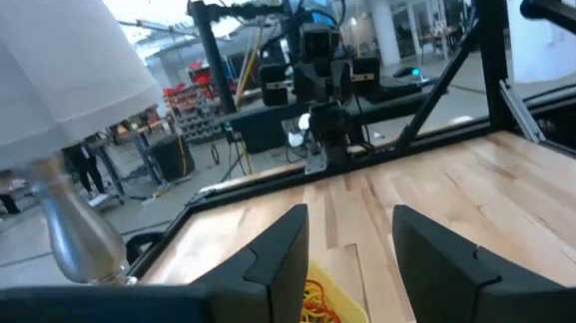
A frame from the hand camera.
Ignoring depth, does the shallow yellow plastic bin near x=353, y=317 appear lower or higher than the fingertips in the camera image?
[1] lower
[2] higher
1
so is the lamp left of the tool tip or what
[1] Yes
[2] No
1
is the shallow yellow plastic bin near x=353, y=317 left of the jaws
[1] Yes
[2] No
2
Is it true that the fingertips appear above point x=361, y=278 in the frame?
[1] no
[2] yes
2
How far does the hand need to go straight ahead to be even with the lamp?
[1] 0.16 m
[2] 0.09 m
1
